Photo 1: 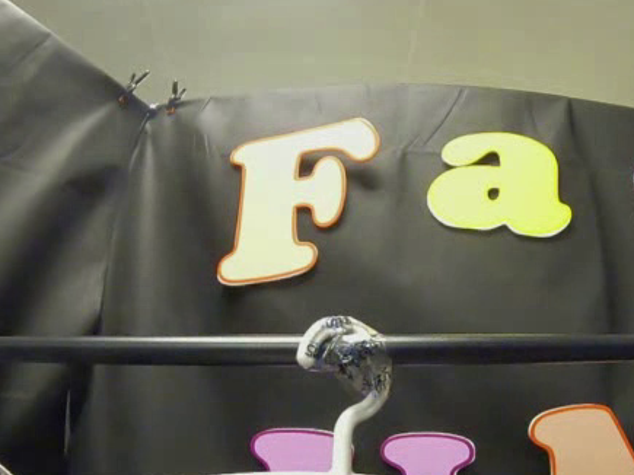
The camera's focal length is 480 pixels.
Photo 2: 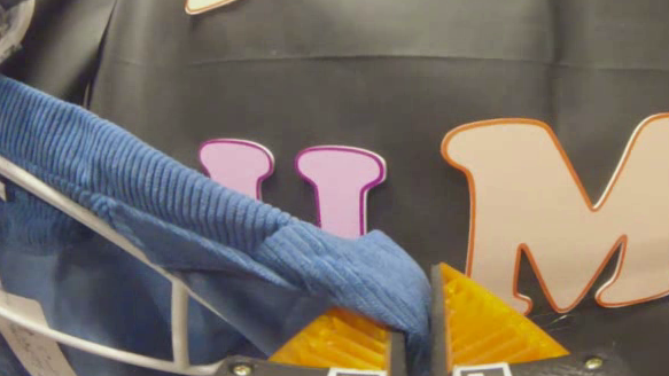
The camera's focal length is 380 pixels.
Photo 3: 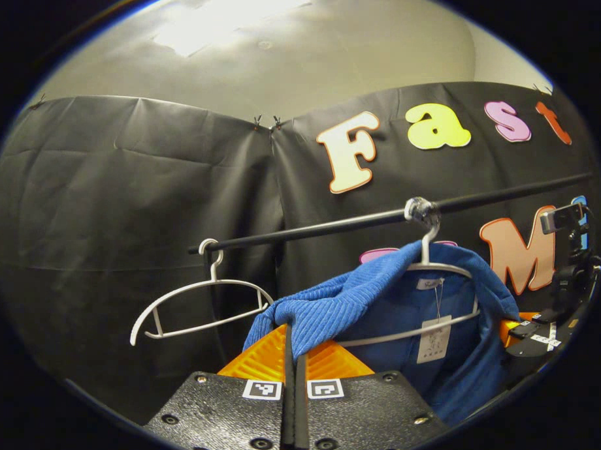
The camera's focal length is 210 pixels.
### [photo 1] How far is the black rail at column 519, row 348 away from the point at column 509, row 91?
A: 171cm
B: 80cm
B

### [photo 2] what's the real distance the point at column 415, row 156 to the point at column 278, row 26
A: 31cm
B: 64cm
A

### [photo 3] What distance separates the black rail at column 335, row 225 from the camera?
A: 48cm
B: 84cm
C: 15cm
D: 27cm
D

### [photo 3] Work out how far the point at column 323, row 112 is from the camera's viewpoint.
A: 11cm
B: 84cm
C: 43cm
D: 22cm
B

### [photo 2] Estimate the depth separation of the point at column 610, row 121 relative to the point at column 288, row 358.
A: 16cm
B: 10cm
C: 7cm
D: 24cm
D

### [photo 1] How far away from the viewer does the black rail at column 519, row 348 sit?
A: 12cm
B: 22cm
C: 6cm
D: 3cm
B

